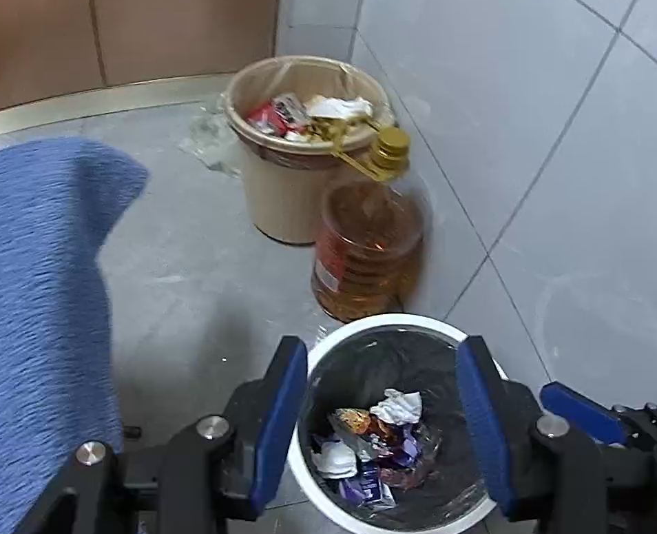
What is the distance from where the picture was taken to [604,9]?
0.769 feet

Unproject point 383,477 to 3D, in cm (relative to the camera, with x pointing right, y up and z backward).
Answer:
(6.1, -26.3, -47.5)

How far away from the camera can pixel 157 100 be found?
39.56 inches

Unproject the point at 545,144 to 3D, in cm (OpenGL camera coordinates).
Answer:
(20.2, 11.4, -34.7)

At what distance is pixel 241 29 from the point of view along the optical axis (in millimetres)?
903

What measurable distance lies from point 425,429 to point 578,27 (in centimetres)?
53.3

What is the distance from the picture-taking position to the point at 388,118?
0.645 meters

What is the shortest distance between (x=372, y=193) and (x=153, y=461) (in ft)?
1.878

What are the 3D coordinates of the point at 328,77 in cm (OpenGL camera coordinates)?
(-0.7, 35.5, -74.0)

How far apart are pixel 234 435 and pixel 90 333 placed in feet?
0.700

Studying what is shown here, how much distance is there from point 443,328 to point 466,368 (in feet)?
1.187

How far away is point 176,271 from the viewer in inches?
30.29

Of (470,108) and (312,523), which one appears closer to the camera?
(470,108)

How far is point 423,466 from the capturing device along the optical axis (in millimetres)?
521

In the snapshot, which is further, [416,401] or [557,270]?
[416,401]

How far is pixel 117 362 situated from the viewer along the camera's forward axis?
25.76 inches

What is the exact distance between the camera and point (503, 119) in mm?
402

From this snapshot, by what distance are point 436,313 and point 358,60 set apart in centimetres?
54.1

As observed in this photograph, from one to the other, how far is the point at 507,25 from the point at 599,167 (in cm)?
18.9

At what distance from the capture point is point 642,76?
0.727 feet

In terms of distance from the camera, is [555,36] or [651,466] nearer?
[651,466]

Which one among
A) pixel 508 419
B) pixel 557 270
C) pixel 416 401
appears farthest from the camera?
pixel 416 401

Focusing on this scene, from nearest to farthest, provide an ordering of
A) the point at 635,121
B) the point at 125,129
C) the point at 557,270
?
the point at 635,121
the point at 557,270
the point at 125,129
